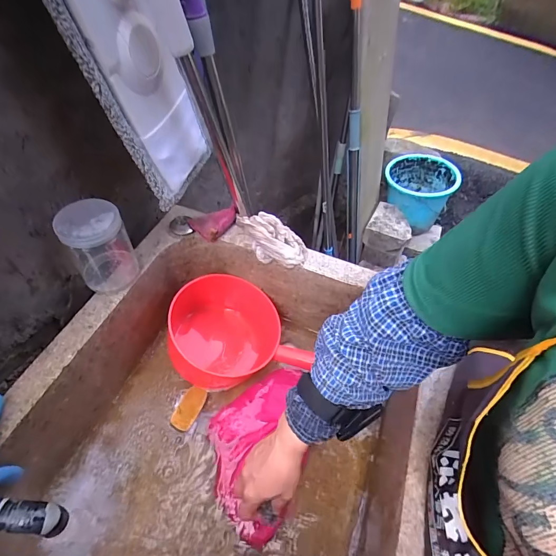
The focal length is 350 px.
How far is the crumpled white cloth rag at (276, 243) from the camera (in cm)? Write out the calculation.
Edges: (239, 216), (292, 267)
True size: about 12.9 cm
Size in pixels = sqrt((292 - 239)^2 + (267 - 216)^2) = 74 px
Distance = focal length * true size / size in pixels = 350 * 12.9 / 74 = 61.0 cm
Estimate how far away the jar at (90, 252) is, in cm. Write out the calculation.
Edges: (74, 202), (126, 287)
True size: about 14.8 cm
Size in pixels = sqrt((126 - 74)^2 + (287 - 202)^2) = 100 px
Distance = focal length * true size / size in pixels = 350 * 14.8 / 100 = 51.8 cm
